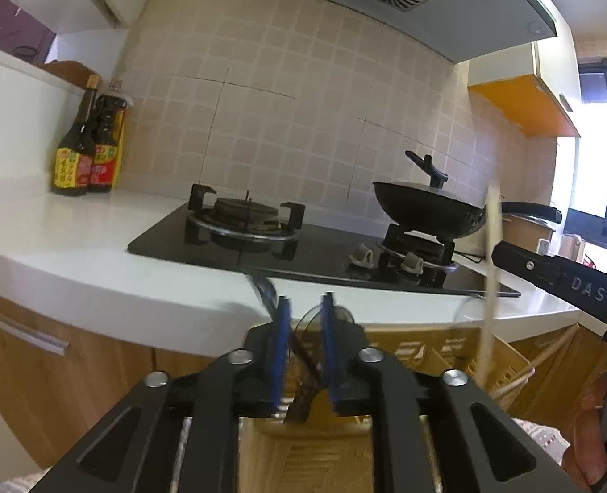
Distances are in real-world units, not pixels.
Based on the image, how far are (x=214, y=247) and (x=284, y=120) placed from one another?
538 mm

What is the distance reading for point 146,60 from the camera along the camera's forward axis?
1.884ft

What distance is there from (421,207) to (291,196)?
40.0 cm

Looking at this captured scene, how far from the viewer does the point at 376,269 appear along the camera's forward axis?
0.412 metres

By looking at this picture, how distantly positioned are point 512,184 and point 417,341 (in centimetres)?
132.9

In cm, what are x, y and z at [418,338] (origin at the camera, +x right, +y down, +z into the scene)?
(8.0, 6.5, 17.1)

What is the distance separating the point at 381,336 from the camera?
6.43 inches

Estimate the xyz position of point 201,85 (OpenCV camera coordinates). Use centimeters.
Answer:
(-29.5, -45.6, 64.7)

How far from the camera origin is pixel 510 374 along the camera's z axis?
0.141 meters

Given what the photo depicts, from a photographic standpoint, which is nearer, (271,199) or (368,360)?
(368,360)

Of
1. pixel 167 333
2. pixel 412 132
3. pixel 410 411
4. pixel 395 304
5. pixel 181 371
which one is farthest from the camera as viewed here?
pixel 412 132

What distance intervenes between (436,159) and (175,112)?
889 mm

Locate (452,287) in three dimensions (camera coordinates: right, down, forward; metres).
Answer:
(0.257, 0.072, 0.422)

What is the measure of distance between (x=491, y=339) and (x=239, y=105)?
0.778 m

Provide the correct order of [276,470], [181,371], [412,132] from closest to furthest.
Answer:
[276,470]
[181,371]
[412,132]

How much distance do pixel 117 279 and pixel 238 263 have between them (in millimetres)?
143

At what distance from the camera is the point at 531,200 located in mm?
997

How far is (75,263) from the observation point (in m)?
0.196

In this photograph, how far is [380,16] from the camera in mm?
670

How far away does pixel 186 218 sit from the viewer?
1.517 feet

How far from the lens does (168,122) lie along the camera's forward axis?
0.654 metres

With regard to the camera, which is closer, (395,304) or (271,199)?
(395,304)
